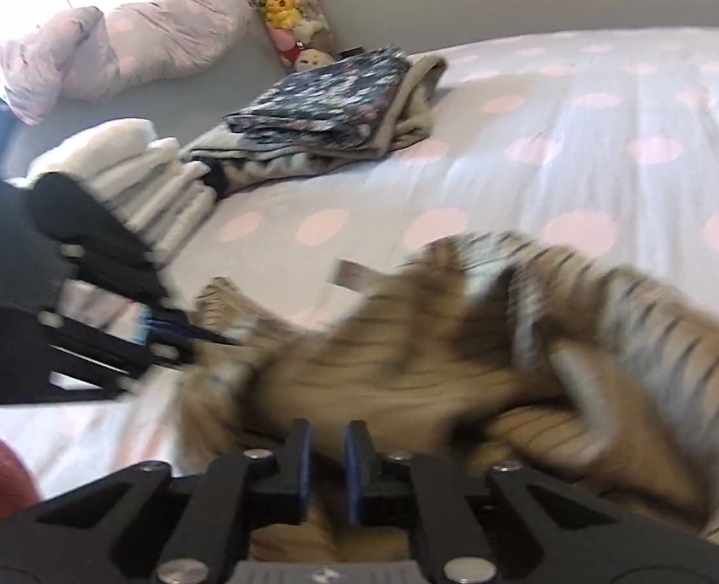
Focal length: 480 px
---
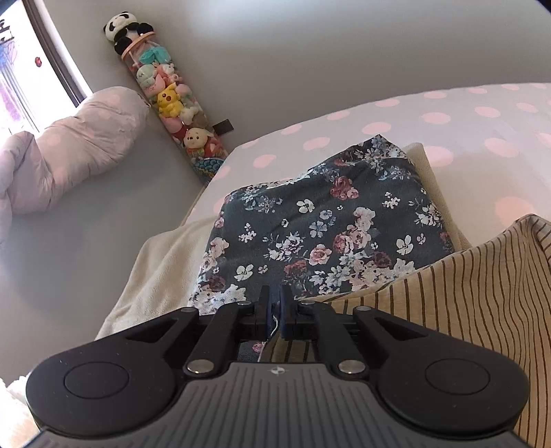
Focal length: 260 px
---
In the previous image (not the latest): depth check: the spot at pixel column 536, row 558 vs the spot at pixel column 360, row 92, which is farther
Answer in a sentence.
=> The more distant is the spot at pixel column 360, row 92.
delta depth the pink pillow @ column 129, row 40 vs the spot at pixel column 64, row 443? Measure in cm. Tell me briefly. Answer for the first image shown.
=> Close to 90.4cm.
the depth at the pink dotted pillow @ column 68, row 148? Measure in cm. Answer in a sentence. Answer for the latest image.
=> That's 73.9cm.
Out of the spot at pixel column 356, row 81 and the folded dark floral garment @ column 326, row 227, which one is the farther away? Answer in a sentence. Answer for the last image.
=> My answer is the spot at pixel column 356, row 81.
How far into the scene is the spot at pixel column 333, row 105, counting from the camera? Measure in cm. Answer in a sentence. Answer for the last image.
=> The depth is 122.6cm.
